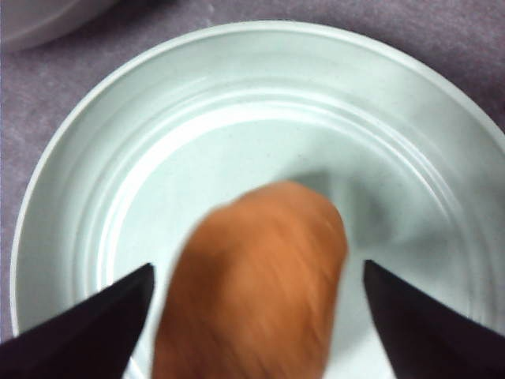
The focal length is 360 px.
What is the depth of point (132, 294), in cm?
10.4
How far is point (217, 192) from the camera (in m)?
0.148
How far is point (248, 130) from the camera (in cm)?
14.3
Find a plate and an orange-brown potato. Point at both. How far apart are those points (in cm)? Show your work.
Plate: at (232, 108), depth ≈ 14.3 cm
Orange-brown potato: at (248, 313), depth ≈ 8.9 cm
Difference in the image plane ≈ 6.4 cm
Depth difference = 14.3 - 8.9 = 5.4 cm
Total distance = √(difference in the image plane² + depth difference²) = √(6.4² + 5.4²) = 8.4 cm
